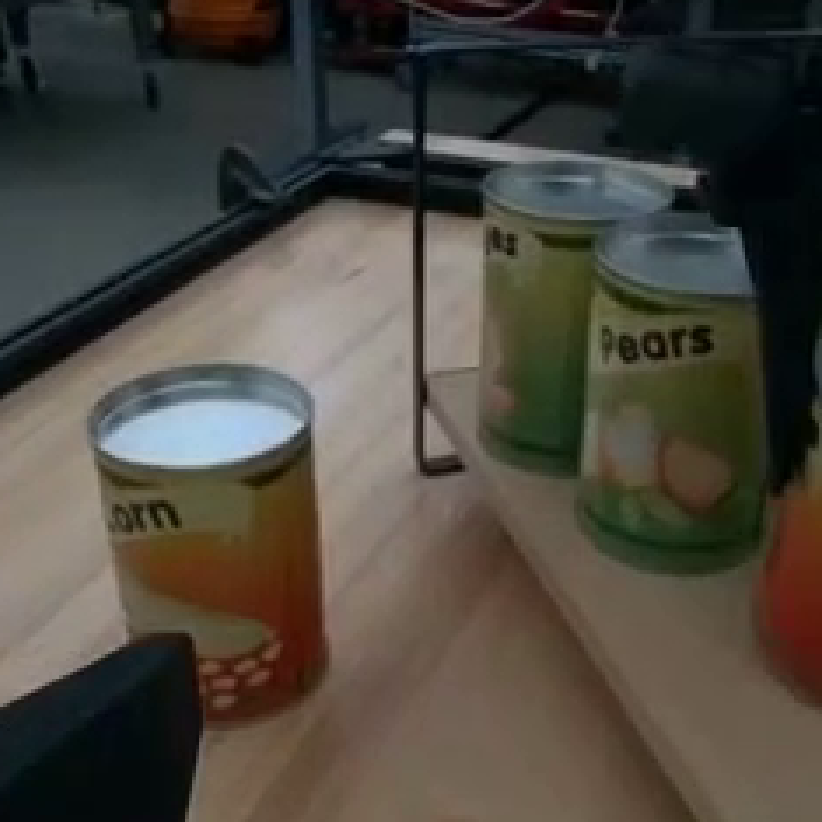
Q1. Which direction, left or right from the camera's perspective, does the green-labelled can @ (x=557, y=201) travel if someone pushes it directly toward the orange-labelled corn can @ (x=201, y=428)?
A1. left

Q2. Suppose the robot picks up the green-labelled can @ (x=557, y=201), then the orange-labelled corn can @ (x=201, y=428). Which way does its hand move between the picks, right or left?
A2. left

